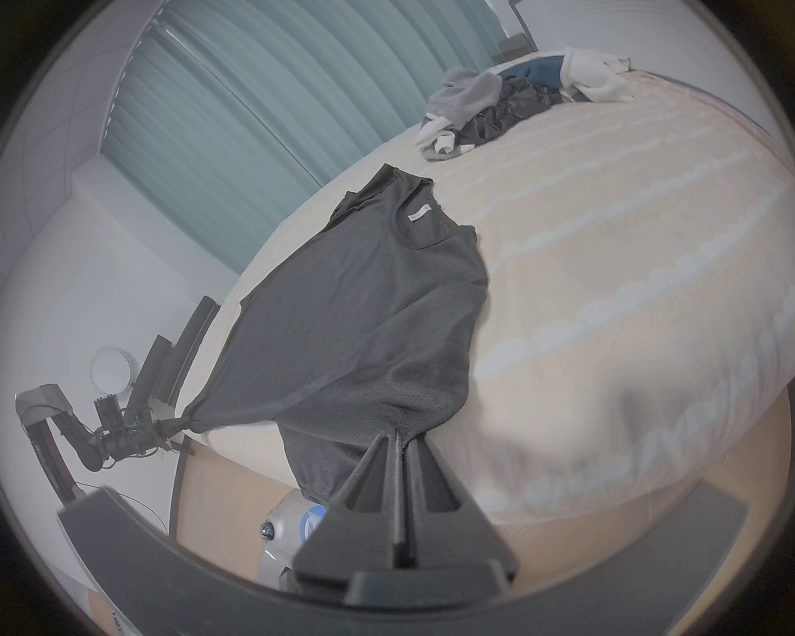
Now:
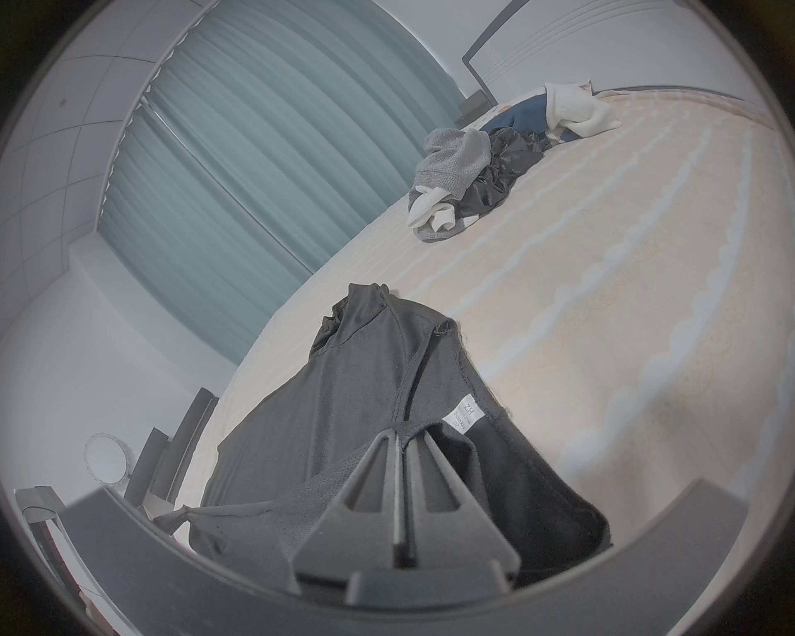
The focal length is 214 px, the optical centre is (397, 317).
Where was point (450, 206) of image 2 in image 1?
[451, 134]
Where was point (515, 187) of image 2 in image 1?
[514, 128]
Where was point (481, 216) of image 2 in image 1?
[476, 146]
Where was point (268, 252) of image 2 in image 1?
[279, 163]
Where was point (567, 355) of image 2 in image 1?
[489, 227]
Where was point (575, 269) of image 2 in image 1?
[518, 185]
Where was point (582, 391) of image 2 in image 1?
[490, 243]
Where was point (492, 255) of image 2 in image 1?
[470, 173]
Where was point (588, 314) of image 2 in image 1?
[511, 208]
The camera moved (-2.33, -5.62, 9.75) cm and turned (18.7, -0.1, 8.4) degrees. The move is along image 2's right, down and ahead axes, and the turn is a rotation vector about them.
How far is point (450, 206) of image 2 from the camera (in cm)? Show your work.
Same point in image 1: (451, 134)
Lens distortion: too large to triangulate
Depth ≈ 30.0 cm
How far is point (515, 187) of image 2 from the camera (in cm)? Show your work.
Same point in image 1: (514, 128)
Lens distortion: too large to triangulate
Depth ≈ 29.2 cm
